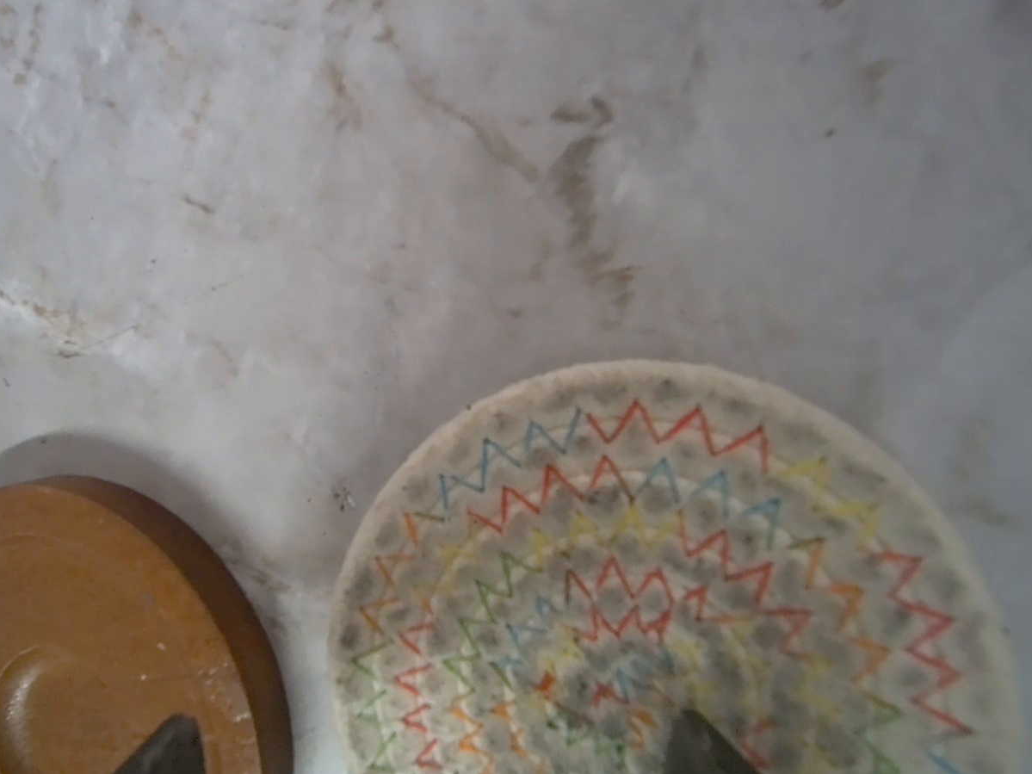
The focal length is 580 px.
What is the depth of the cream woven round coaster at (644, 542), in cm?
9.1
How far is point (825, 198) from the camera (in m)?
0.091
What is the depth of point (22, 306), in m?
0.136
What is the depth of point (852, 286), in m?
0.091
